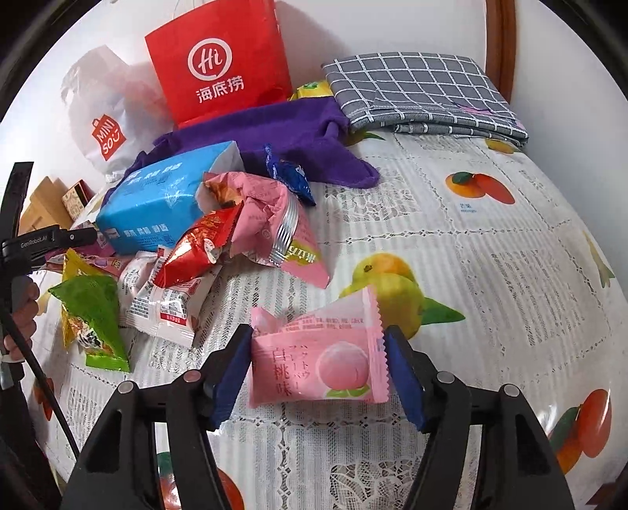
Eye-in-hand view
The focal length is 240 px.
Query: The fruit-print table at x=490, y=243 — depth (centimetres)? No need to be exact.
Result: Looks like 15 centimetres.
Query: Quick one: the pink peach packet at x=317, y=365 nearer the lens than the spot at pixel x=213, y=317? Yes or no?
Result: Yes
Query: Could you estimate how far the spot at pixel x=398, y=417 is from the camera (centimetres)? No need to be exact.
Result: Around 10 centimetres.
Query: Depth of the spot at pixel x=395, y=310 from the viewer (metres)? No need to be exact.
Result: Somewhere near 0.14 metres.
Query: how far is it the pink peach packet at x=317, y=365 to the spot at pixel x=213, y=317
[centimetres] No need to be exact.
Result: Roughly 9 centimetres in a straight line.
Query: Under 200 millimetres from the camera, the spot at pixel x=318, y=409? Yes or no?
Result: Yes
